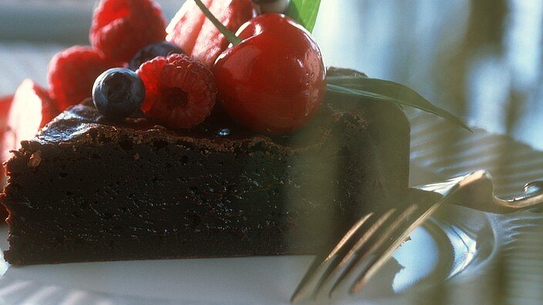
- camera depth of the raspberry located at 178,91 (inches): 13.1
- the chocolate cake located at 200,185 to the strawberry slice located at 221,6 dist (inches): 1.8
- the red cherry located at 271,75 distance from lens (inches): 12.8
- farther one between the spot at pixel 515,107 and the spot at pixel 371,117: spot at pixel 371,117
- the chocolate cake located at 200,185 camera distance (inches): 13.3
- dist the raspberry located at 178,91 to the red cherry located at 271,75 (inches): 0.8
